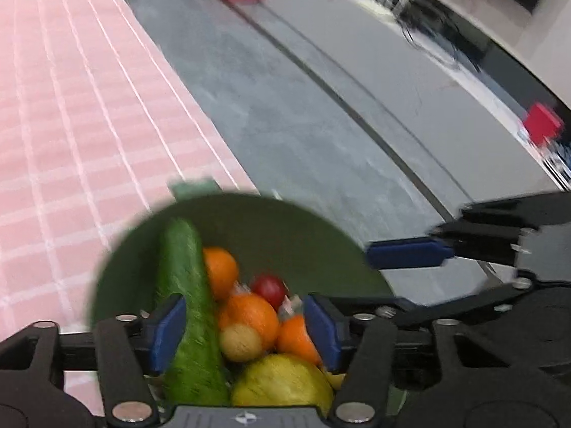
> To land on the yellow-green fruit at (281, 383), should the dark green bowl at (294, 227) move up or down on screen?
down
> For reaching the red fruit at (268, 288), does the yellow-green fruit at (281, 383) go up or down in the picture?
up
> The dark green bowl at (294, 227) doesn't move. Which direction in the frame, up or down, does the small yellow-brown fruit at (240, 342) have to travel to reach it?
up
